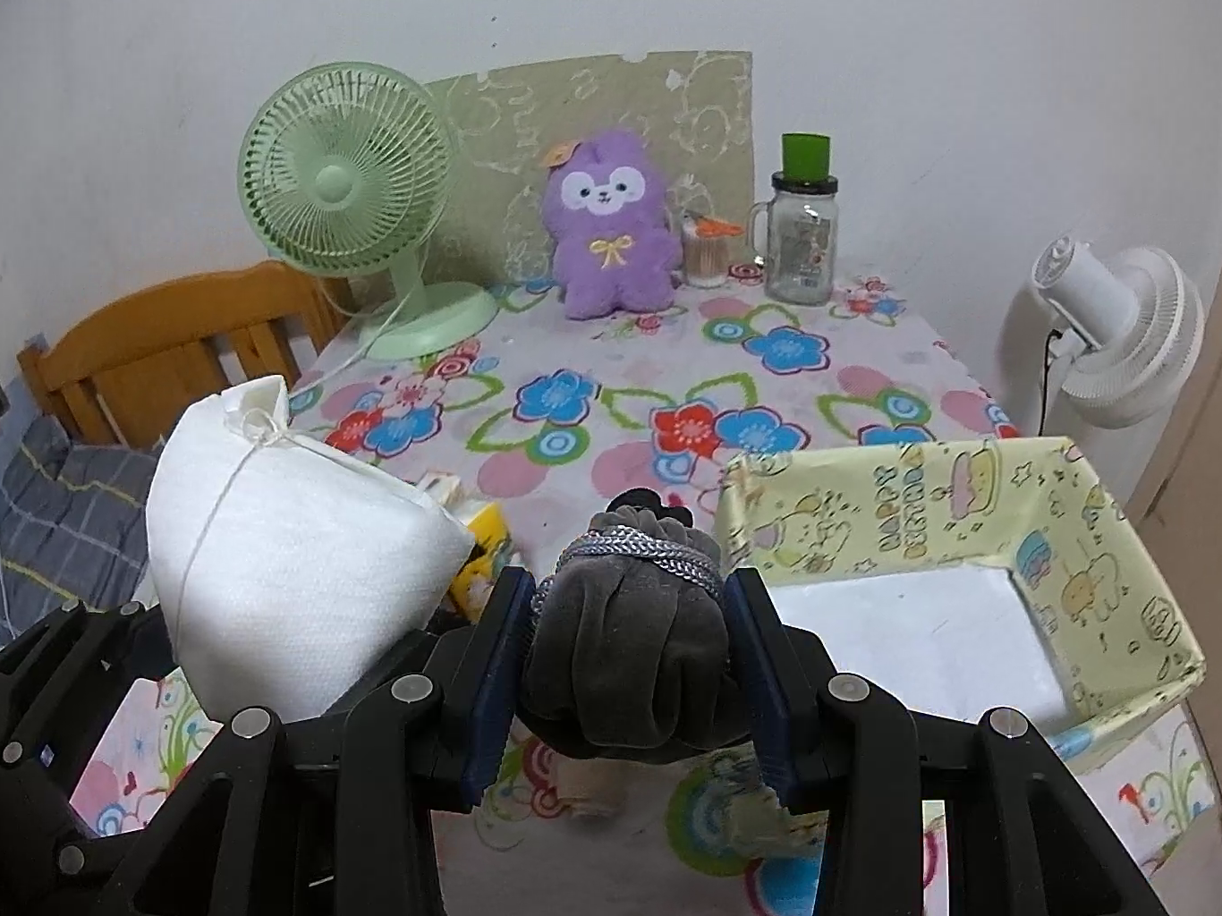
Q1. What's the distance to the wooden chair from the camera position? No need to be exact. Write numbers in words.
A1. Sixty-six centimetres.

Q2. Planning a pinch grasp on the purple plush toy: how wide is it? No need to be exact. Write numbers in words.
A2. Thirteen centimetres.

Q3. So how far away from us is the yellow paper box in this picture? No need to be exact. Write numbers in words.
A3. Twenty centimetres.

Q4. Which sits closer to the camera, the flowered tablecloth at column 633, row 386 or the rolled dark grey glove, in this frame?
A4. The rolled dark grey glove.

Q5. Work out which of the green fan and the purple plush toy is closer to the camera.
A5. The green fan.

